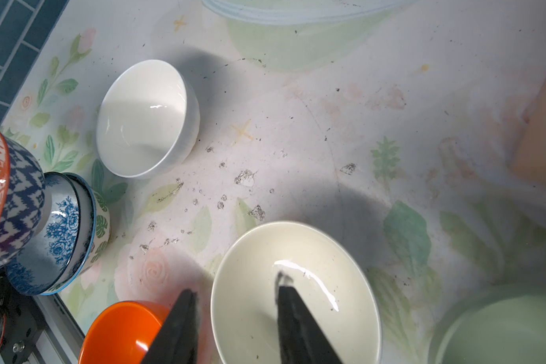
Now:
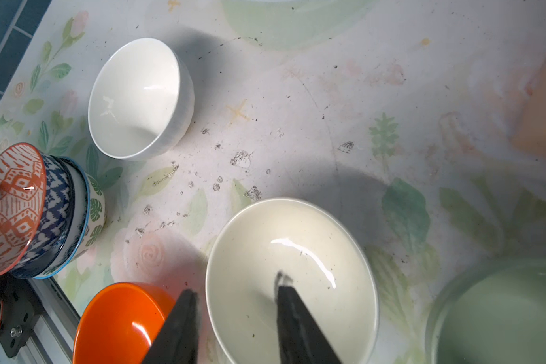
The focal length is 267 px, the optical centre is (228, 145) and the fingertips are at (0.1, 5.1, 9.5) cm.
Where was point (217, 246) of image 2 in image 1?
[222, 267]
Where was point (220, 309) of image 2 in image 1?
[224, 328]
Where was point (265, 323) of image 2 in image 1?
[269, 345]
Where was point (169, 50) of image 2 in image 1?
[175, 70]
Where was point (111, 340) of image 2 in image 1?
[115, 359]
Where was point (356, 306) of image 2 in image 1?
[358, 328]
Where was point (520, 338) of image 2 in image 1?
out of view
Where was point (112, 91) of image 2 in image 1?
[120, 109]
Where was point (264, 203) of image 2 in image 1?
[268, 226]
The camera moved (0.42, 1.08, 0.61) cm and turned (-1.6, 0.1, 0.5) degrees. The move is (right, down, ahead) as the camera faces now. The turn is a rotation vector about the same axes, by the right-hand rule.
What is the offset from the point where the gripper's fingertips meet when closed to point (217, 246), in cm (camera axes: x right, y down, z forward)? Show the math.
Match in image 1: (222, 267)
Lens distortion: small, but non-square pixels can throw off triangulation
Estimated depth ~ 20.6 cm
Right of the camera ~ -0.8 cm
Down from the camera ~ 7.3 cm
From the fingertips = (right, down, depth) - fingertips = (-0.8, 7.3, 20.6) - (0.1, 5.1, 9.5) = (-0.9, 2.2, 11.1) cm
Between the fingers? no
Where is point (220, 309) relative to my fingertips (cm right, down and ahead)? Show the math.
Match in image 1: (224, 328)
Lens distortion: small, but non-square pixels can throw off triangulation
Estimated depth ~ 20.2 cm
Right of the camera ~ -0.6 cm
Down from the camera ~ 11.6 cm
From the fingertips = (right, down, depth) - fingertips = (-0.6, 11.6, 20.2) - (0.1, 5.1, 9.5) = (-0.7, 6.5, 10.7) cm
Between the fingers? no
